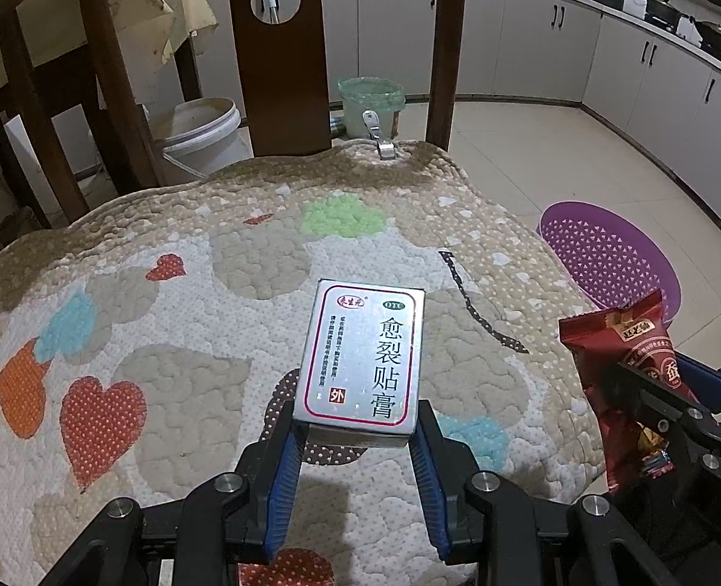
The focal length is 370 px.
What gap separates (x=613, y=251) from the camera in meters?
0.447

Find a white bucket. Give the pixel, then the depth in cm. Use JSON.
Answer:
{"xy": [197, 132], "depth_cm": 78.5}

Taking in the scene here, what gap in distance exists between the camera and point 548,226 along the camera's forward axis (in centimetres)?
44.6

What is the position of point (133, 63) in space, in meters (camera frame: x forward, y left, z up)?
(0.296, 0.248, 0.259)

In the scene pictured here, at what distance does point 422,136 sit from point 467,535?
1.547 metres

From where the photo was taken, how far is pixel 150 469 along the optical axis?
0.664 feet

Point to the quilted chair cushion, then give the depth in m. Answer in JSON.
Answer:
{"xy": [131, 337], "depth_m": 0.274}

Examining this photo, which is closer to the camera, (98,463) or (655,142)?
(98,463)

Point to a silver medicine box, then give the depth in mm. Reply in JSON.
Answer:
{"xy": [363, 361], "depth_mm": 103}

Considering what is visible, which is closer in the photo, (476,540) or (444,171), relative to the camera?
(476,540)

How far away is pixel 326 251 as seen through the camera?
340 millimetres

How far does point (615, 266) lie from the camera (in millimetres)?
453

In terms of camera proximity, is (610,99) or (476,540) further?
(610,99)

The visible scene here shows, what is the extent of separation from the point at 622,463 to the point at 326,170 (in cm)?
40.5

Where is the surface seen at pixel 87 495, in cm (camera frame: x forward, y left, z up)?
(18.2, 19.6, -14.1)

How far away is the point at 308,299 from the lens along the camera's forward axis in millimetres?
303

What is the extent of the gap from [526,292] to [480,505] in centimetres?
26.9

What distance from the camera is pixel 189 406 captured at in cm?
23.8

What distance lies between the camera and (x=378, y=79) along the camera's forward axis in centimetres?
134.8

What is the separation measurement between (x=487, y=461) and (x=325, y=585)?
0.131m
